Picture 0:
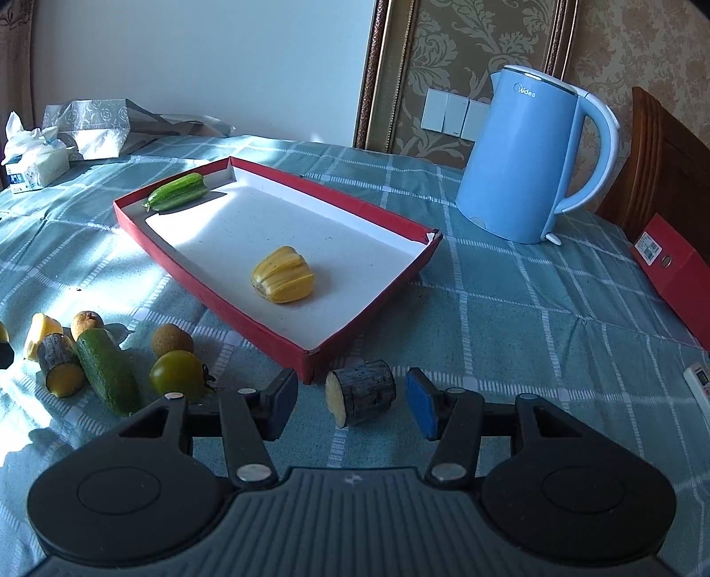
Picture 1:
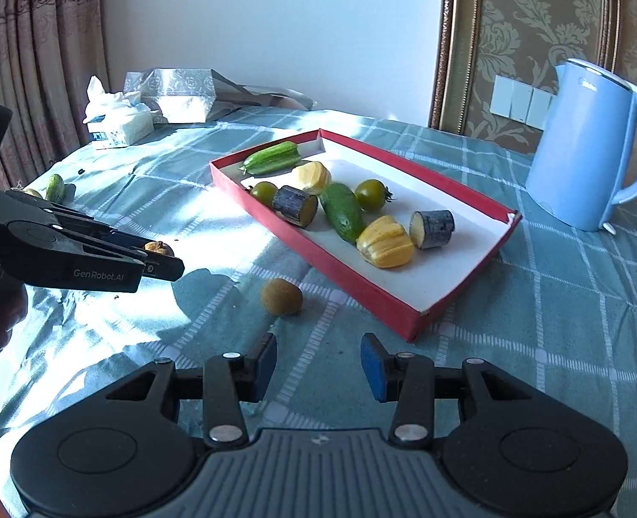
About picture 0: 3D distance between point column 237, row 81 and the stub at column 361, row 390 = 76 cm
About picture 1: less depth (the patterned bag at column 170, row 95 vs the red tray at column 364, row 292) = the red tray
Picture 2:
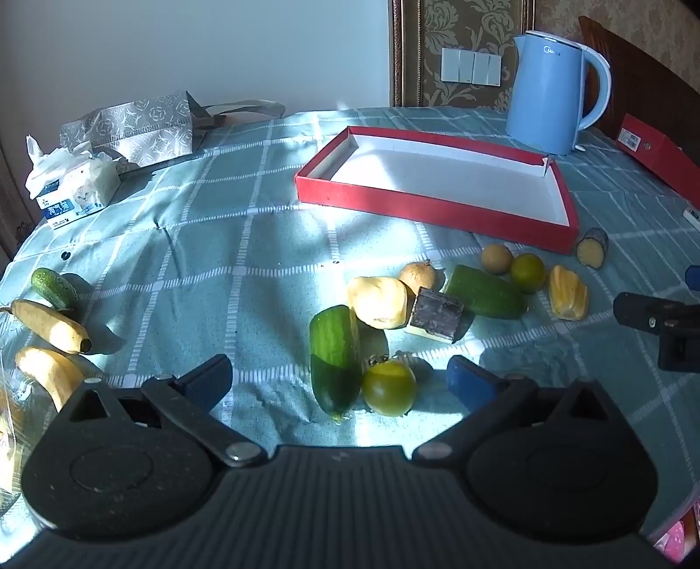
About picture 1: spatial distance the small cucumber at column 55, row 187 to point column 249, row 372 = 52 cm
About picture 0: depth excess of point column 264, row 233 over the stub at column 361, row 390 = 16 cm
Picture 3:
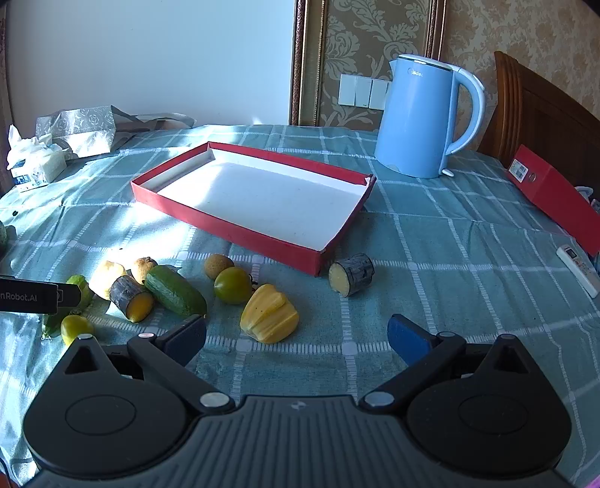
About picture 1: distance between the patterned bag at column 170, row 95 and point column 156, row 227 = 44 cm
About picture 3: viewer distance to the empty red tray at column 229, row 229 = 30 cm
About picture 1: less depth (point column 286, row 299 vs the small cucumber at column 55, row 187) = point column 286, row 299
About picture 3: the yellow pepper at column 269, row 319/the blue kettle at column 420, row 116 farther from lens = the blue kettle
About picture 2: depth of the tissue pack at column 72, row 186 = 37 cm
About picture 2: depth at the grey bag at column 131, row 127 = 45 cm
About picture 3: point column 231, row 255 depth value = 31 cm
